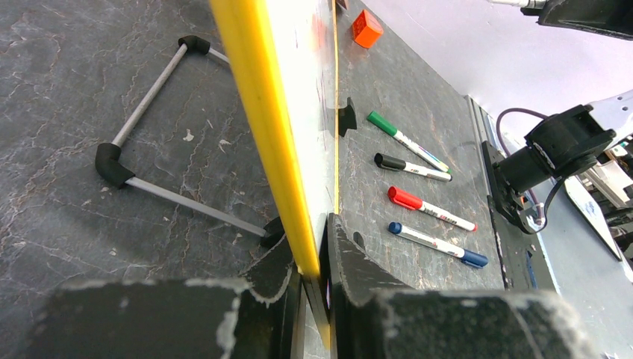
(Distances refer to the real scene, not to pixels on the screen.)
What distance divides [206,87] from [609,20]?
29.4 cm

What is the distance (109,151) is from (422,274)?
25.3 centimetres

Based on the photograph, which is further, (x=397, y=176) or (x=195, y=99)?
(x=397, y=176)

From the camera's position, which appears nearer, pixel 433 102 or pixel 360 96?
pixel 360 96

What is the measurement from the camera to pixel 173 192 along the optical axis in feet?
0.613

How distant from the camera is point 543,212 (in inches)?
19.66

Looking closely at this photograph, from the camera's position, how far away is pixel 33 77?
6.86 inches

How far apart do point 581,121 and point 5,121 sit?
602mm

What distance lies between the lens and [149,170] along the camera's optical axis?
0.609 ft

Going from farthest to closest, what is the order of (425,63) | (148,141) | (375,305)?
1. (425,63)
2. (148,141)
3. (375,305)

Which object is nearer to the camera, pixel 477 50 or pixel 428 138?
pixel 428 138

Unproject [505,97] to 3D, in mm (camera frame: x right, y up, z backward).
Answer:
(443, 201, -773)

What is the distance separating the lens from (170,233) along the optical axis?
173 millimetres

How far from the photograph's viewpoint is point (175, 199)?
183 millimetres

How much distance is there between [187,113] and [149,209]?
81mm

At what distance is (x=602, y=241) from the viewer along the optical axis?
78.6 cm

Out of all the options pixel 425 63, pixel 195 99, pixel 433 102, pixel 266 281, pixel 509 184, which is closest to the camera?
pixel 266 281

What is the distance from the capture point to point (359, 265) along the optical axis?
89 millimetres

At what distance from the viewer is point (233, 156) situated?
229 mm

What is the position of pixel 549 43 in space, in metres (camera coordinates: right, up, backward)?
(0.482, 0.292, -0.679)

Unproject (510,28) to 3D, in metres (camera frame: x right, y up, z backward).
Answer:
(0.400, 0.322, -0.678)

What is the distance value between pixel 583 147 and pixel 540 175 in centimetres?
7.5

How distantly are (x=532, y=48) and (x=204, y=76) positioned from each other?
2.395 ft
